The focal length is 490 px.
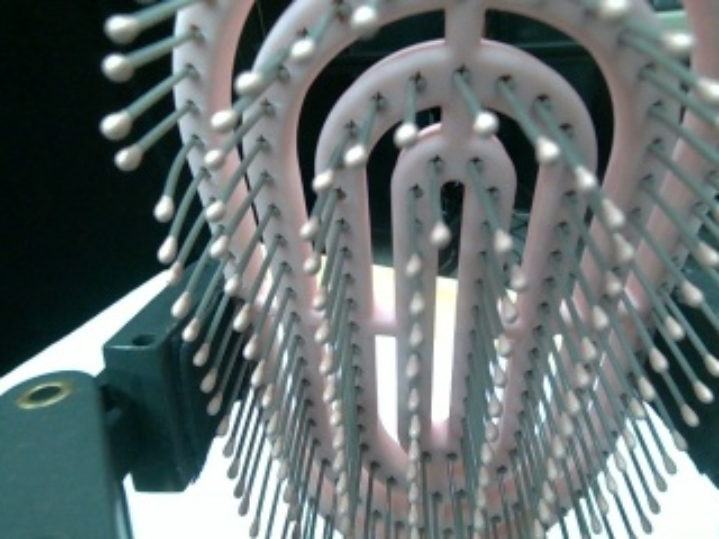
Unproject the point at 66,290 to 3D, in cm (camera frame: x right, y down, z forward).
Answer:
(-57.5, 4.2, 100.0)

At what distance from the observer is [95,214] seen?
103.6 cm

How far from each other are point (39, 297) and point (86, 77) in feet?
1.436

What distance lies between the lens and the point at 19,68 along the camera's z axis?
0.882 meters

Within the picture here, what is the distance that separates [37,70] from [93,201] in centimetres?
25.0

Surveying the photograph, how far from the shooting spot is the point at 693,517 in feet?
0.668

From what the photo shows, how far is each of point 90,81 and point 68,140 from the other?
13.0 cm

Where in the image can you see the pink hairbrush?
(459, 259)

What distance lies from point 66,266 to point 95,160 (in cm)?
22.0

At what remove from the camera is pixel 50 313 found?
3.219ft

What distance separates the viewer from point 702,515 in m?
0.203

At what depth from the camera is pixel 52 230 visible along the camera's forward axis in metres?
0.963

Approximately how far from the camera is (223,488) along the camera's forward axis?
265 millimetres

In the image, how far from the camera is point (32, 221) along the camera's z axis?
3.045ft

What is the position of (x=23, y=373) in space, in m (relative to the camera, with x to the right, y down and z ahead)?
(-0.251, 0.078, 0.383)
